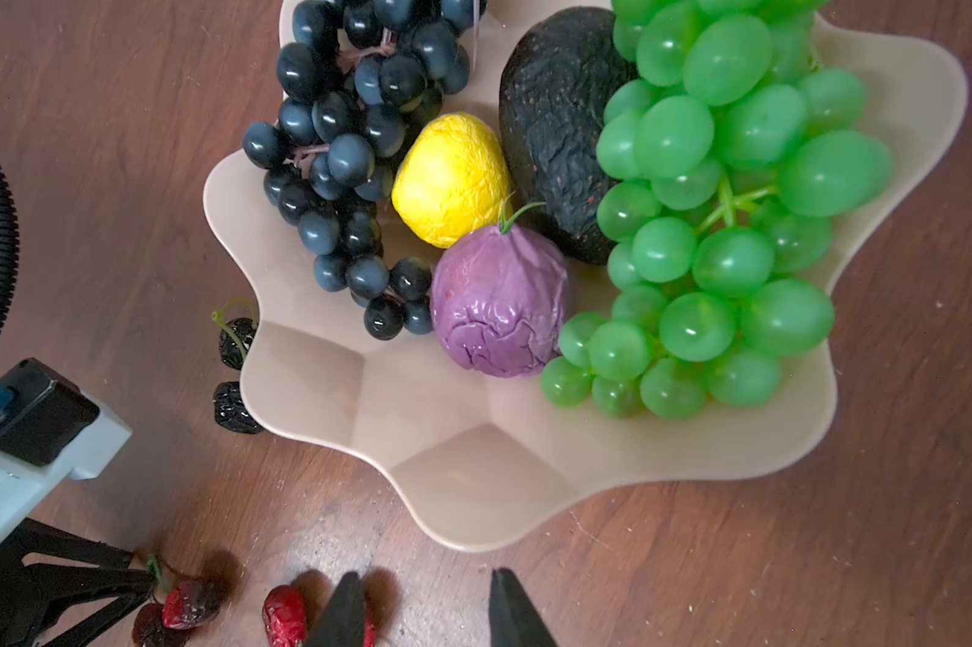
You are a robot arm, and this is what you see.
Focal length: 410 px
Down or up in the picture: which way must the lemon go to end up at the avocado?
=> Up.
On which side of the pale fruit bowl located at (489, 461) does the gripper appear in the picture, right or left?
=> Left.
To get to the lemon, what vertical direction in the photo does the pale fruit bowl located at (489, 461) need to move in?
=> Up.
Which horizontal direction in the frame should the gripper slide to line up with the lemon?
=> Right.
